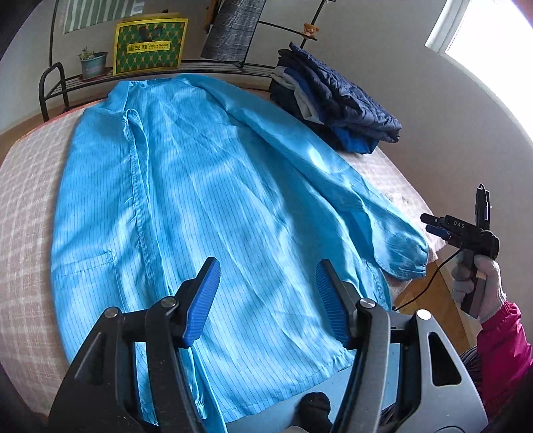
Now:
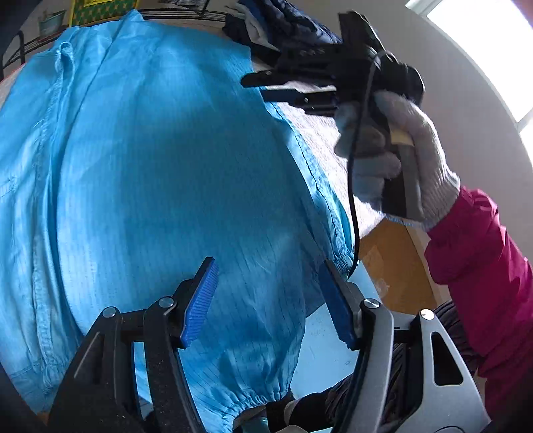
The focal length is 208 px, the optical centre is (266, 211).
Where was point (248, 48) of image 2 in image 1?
[305, 128]
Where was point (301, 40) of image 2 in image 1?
[350, 122]
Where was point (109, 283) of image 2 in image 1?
[234, 347]
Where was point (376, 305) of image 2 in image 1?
on the gripper
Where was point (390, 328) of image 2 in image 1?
on the gripper
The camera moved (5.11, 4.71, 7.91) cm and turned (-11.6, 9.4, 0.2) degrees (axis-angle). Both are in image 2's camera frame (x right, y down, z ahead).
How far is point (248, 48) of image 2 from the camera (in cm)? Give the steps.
In image 1: (305, 128)
Lens distortion: too large to triangulate
Depth ≈ 30.3 cm
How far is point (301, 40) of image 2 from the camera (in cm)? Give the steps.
In image 1: (350, 122)
Lens distortion: too large to triangulate
Depth ≈ 27.6 cm
